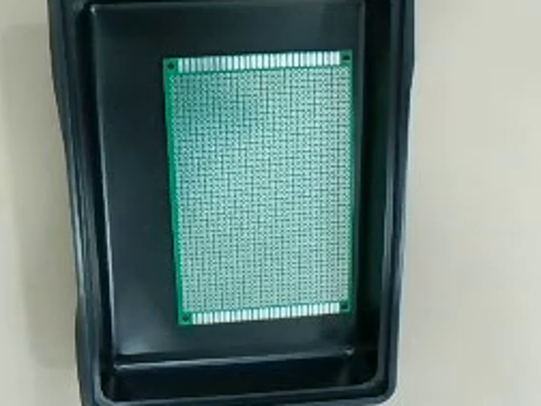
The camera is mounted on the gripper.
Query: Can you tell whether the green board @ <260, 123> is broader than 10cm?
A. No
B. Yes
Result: A
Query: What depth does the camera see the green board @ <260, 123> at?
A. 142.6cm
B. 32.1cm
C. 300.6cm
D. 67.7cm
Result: B
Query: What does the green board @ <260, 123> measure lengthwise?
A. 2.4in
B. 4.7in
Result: B
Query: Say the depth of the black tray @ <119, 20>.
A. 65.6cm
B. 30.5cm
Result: B
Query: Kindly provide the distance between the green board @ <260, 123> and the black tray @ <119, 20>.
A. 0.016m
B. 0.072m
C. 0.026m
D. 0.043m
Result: B
